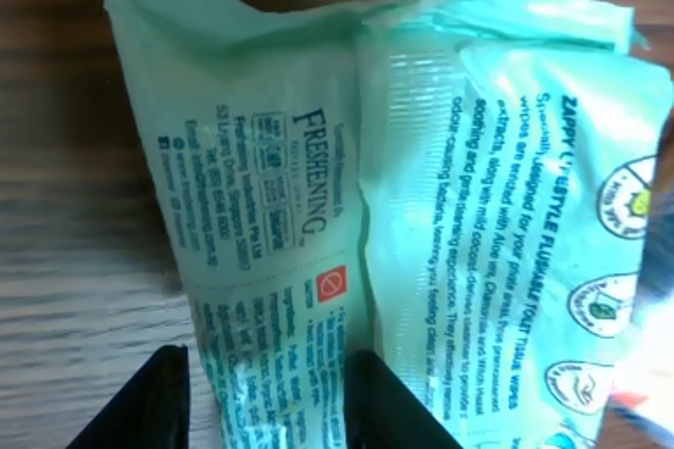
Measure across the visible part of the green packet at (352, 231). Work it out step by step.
True size ≈ 7.5 cm
Edge pixels: (164, 212), (637, 262)
Size in pixels = √((637 - 164)² + (262 - 212)²) = 476 px
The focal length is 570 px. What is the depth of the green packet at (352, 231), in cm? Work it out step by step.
Distance = focal length × true size / size in pixels = 570 × 7.5 / 476 = 9.0 cm
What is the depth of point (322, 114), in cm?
8.2
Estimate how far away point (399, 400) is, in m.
0.073
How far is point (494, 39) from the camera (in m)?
0.086
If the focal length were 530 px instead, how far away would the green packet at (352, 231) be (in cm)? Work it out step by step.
Distance = focal length × true size / size in pixels = 530 × 7.5 / 476 = 8.4 cm
